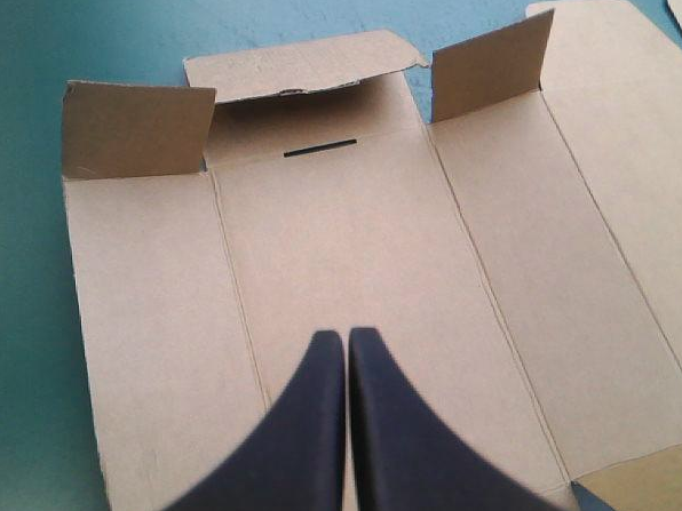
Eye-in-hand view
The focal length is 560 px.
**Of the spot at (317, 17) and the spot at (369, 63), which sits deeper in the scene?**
The spot at (317, 17).

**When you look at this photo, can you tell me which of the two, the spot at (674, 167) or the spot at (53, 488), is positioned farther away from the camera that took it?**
The spot at (674, 167).

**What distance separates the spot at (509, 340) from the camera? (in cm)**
40.5 cm.

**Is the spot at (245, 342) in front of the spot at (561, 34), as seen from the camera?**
Yes.

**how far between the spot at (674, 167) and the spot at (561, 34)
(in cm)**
15.3 cm.

